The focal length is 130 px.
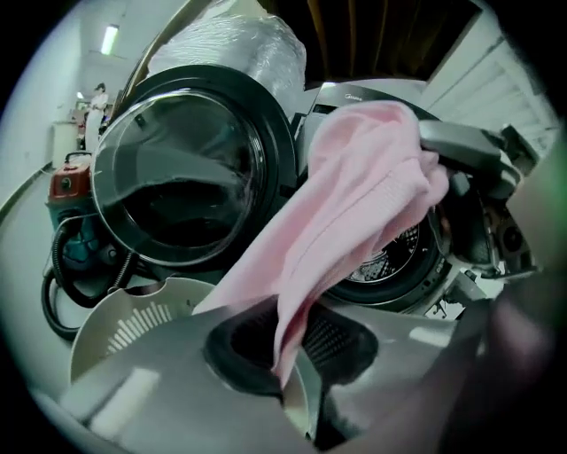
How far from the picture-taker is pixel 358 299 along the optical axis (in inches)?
13.59

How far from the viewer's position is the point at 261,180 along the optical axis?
251 mm

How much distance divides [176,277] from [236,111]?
12.43 inches

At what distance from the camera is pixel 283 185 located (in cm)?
28.8

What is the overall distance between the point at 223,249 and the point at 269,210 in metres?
0.138

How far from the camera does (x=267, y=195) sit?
28.1 cm

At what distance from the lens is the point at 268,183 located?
269 millimetres

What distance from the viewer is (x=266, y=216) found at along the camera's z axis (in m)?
0.308

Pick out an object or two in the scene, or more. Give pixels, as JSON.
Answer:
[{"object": "cloth", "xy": [354, 204]}]

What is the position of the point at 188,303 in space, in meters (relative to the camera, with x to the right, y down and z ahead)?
(-0.209, 0.164, 0.232)

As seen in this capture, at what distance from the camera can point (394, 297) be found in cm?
29.4

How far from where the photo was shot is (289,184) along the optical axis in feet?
0.965

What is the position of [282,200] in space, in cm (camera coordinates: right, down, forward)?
(-0.6, -6.4, 30.5)

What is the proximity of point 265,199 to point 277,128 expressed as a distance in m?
0.149

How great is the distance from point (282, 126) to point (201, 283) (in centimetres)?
34.6
